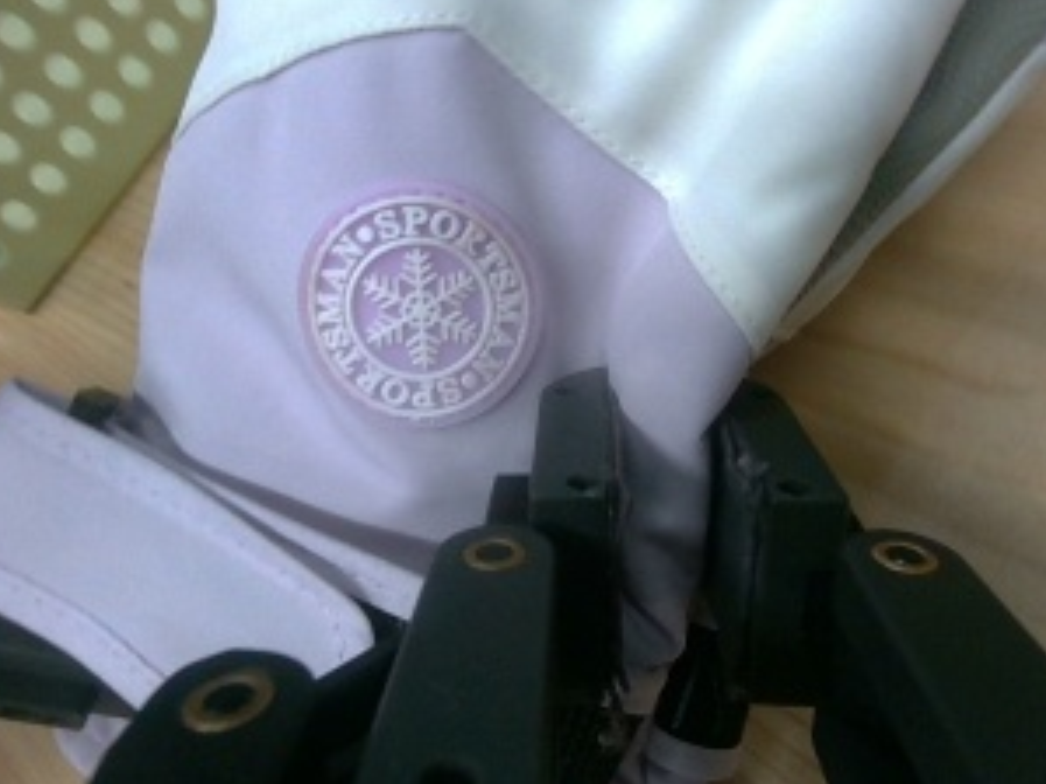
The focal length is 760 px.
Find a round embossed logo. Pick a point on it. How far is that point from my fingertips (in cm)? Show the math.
Where the fingertips would meet: pixel (639, 446), depth ≈ 11.2 cm
Round embossed logo: pixel (418, 278), depth ≈ 9.5 cm
Ahead = object depth - fingertip depth = 9.5 - 11.2 = -1.7 cm
Right of the fingertips ≈ -2.9 cm
Down from the fingertips ≈ -2.2 cm
Total distance = sqrt(ahead^2 + right^2 + down^2) = sqrt((-1.7)^2 + (-2.9)^2 + (-2.2)^2) = 4.0 cm
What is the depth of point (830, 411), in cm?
14.5
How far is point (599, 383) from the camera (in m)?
0.097
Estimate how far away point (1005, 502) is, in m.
0.129
